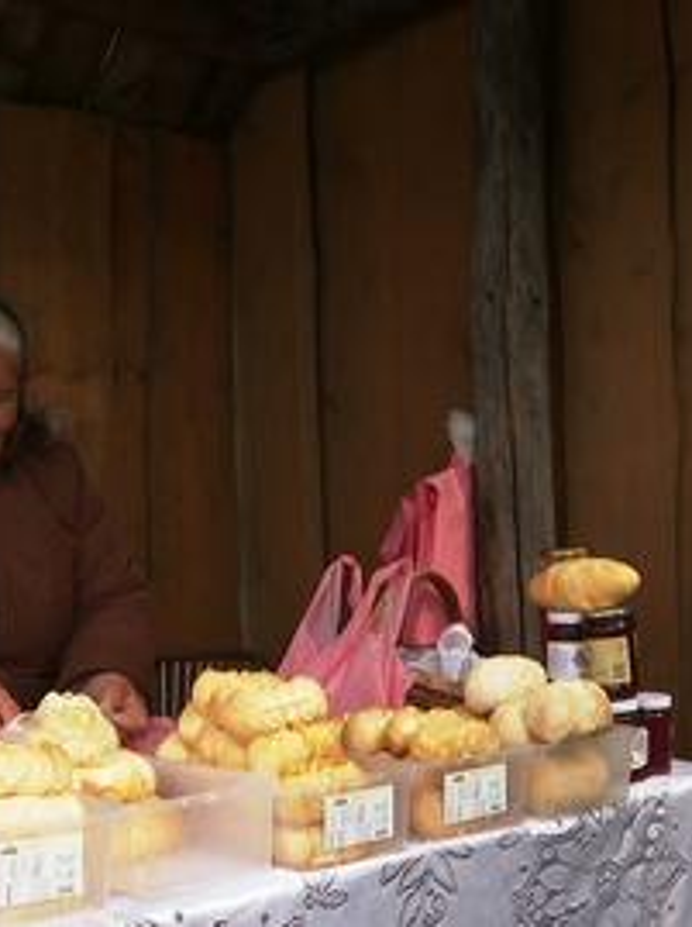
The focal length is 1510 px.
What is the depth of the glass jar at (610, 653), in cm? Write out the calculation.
Edges: (612, 609), (615, 700)
Physical size: about 14.2 cm
Apparent size = sqrt((615 - 612)^2 + (700 - 609)^2) = 91 px
Depth = focal length * physical size / apparent size = 1510 * 14.2 / 91 = 235.6 cm
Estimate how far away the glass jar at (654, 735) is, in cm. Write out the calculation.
Edges: (655, 691), (652, 776)
Physical size: about 13.3 cm
Apparent size = sqrt((655 - 652)^2 + (776 - 691)^2) = 85 px
Depth = focal length * physical size / apparent size = 1510 * 13.3 / 85 = 236.3 cm
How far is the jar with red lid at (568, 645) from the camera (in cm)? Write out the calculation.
Edges: (563, 611), (566, 679)
Physical size: about 10.6 cm
Apparent size = sqrt((566 - 563)^2 + (679 - 611)^2) = 68 px
Depth = focal length * physical size / apparent size = 1510 * 10.6 / 68 = 235.4 cm
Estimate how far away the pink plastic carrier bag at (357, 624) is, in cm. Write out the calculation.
Edges: (348, 554), (348, 713)
Physical size: about 27.6 cm
Apparent size = 713 - 554 = 159 px
Depth = focal length * physical size / apparent size = 1510 * 27.6 / 159 = 262.1 cm
